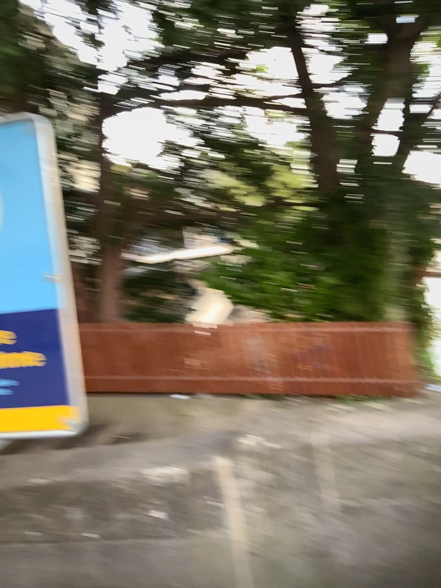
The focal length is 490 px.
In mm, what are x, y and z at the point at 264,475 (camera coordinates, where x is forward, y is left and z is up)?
(2207, -192, -823)

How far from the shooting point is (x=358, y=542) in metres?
2.11

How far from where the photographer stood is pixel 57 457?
2703 mm

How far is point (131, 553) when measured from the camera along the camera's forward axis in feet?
7.95

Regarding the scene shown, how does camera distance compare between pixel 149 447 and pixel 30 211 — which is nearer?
pixel 30 211

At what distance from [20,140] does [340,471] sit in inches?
73.8

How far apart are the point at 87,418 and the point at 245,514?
0.87 m

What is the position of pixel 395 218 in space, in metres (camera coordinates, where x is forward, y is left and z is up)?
(3.48, -1.23, 0.52)

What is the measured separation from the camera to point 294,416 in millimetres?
2359

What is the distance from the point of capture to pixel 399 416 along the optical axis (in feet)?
7.10

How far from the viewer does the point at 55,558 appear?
2549mm

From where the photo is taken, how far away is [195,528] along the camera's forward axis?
232 centimetres

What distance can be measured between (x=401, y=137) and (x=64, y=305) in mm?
3629

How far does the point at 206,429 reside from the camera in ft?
8.49

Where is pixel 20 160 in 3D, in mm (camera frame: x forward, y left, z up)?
(1907, 779, 510)

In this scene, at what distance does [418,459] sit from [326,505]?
1.46ft

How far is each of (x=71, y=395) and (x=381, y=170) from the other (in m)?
3.05

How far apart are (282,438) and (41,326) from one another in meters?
1.15

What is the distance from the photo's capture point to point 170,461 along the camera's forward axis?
7.77 feet
